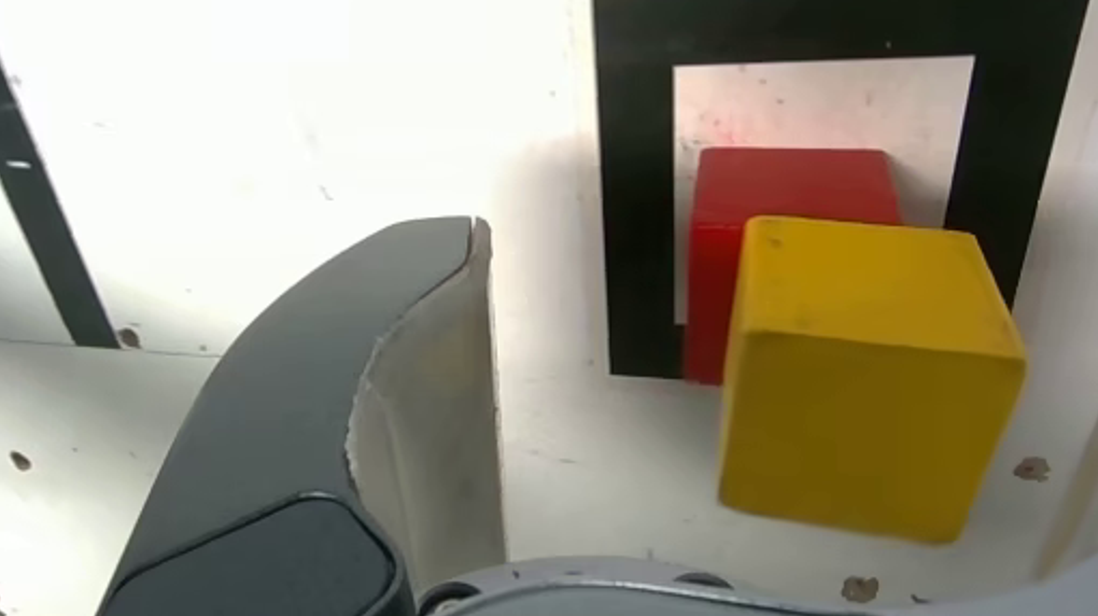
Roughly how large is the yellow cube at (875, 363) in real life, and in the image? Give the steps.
True size ≈ 5.4 cm
Opposite edges: (852, 530), (895, 227)
Size in pixels = √((895 − 852)² + (530 − 227)²) = 306 px
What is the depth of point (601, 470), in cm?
26.1
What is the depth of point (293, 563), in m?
0.069
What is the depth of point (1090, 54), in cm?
16.7
